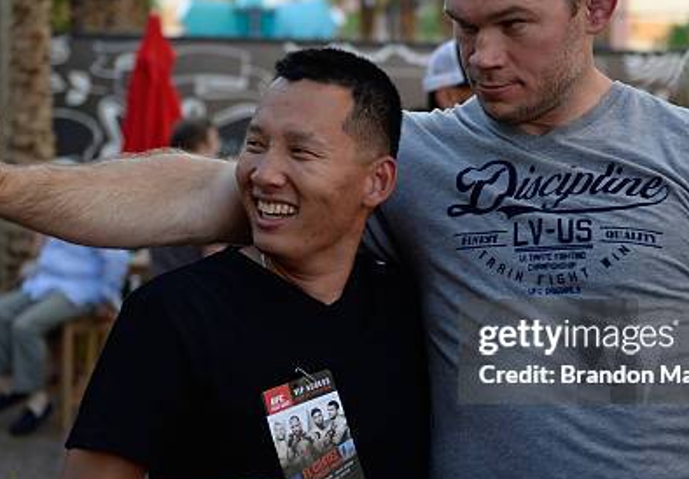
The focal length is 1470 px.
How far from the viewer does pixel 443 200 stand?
2.29m

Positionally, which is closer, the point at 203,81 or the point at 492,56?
the point at 492,56

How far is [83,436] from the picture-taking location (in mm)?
1963

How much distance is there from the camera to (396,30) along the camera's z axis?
7445cm

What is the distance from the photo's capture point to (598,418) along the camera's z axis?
2184 millimetres

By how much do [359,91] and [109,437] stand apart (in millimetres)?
648

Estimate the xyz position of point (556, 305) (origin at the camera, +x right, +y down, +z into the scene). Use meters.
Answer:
(0.32, 0.10, 2.20)

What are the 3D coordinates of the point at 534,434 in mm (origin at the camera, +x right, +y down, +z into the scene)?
(281, 289, 2181)

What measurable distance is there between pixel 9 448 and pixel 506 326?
6.36m

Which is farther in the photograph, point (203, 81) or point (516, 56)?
point (203, 81)

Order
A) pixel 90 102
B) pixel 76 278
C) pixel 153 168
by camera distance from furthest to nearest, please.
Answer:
pixel 90 102 > pixel 76 278 > pixel 153 168

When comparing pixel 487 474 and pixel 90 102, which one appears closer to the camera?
pixel 487 474

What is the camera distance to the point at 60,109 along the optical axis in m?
14.2

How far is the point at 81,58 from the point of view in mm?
14189

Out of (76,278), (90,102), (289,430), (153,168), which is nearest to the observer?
(289,430)

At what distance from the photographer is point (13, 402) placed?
28.8 feet

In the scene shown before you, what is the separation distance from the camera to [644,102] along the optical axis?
2346mm

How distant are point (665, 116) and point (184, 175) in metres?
0.78

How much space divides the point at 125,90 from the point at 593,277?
1231 centimetres

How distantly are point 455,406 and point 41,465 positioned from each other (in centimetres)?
586

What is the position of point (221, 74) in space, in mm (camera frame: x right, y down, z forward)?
(-1242, -1666, 14831)

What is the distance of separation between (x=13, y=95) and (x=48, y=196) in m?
9.27

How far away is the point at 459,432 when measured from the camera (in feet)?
7.30
